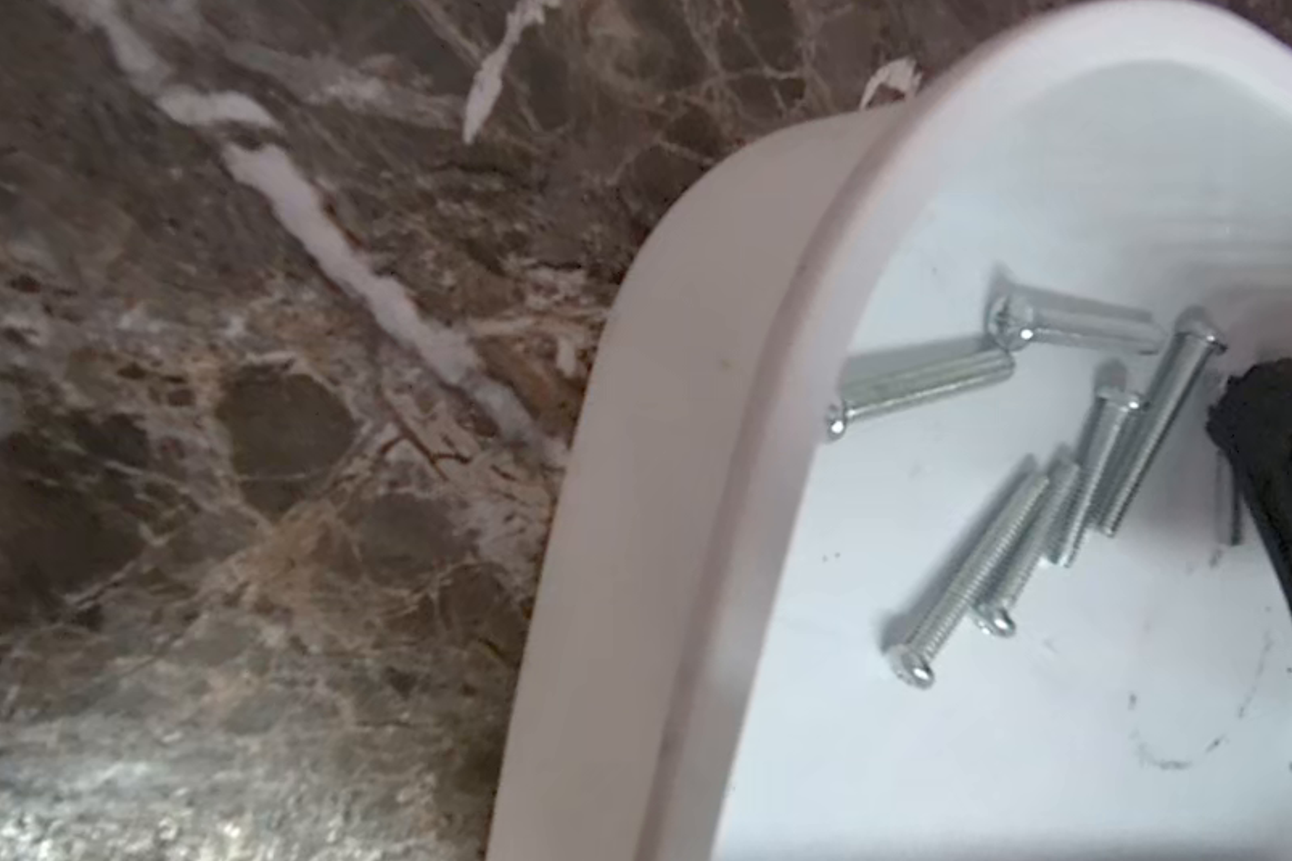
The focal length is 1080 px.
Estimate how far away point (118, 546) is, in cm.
12.7
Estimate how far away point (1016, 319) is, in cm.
18.6
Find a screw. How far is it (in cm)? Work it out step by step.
Position in the image: (919, 644)
Edge pixels: (901, 677), (1032, 462)
Apparent size = sqrt((1032 - 901)^2 + (677 - 462)^2) = 252 px
Actual size: about 4.4 cm
Distance from the camera = focal length * actual size / apparent size = 1080 * 4.4 / 252 = 18.9 cm
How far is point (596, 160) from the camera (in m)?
0.148
